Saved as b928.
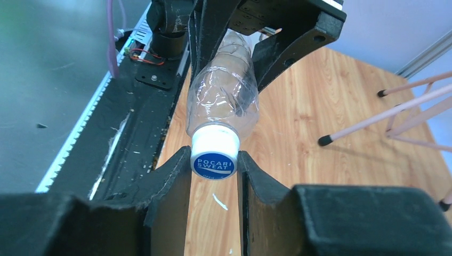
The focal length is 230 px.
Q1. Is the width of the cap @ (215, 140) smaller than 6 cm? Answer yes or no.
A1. yes

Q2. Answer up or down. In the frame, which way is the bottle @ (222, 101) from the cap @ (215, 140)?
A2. up

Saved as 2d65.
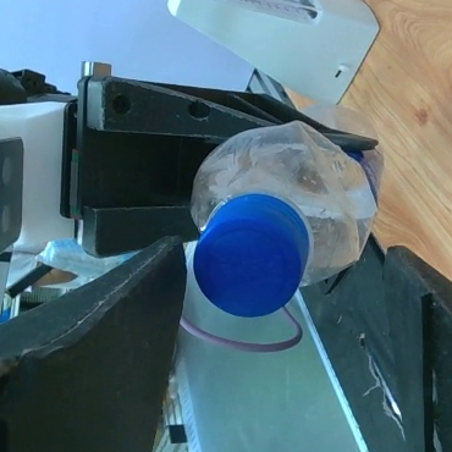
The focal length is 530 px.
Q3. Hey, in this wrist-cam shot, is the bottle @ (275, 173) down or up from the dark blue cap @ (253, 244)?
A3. up

